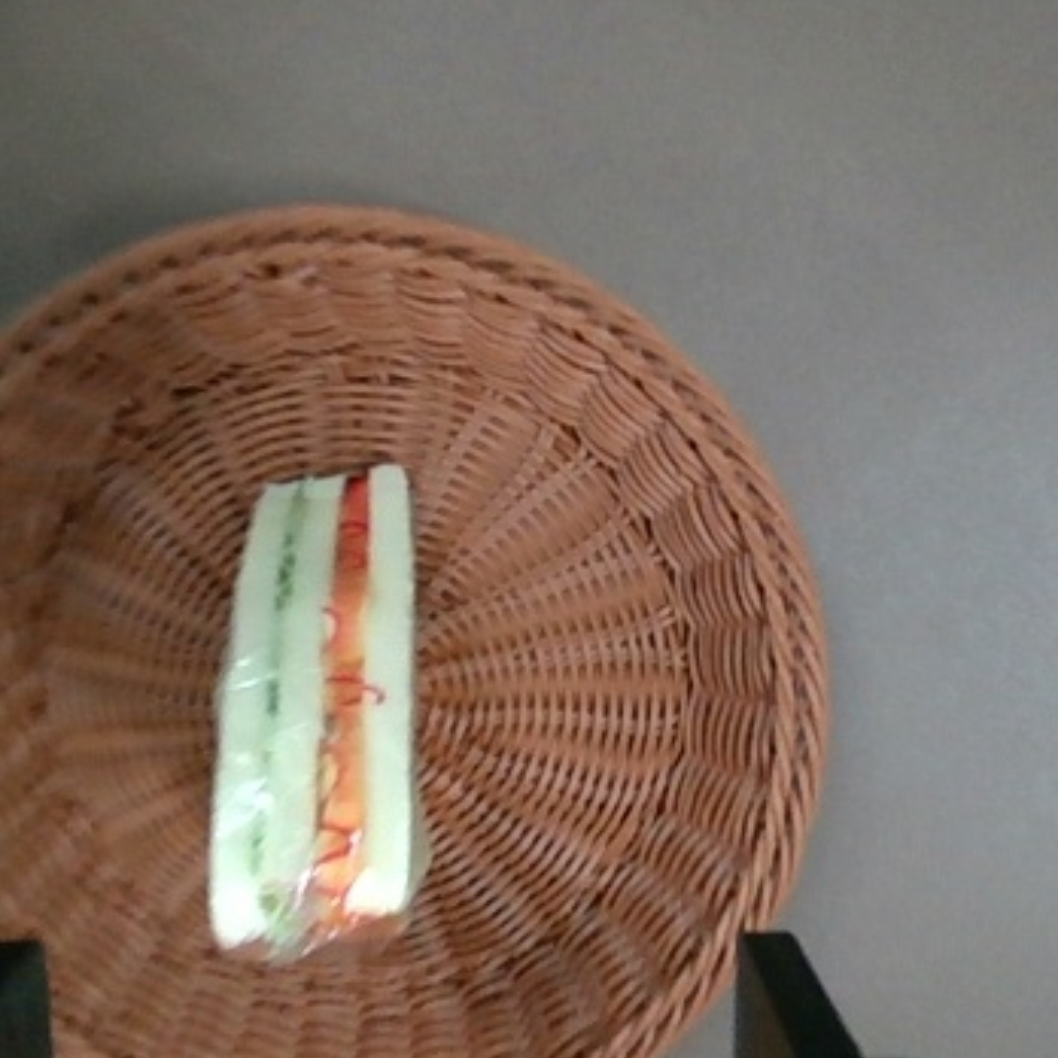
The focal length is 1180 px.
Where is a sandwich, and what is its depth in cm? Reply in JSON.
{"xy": [314, 719], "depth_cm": 30.5}
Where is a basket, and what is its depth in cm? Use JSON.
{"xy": [597, 424], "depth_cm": 36.2}
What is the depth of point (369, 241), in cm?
33.7
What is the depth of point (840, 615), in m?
0.395
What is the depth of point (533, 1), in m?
0.373
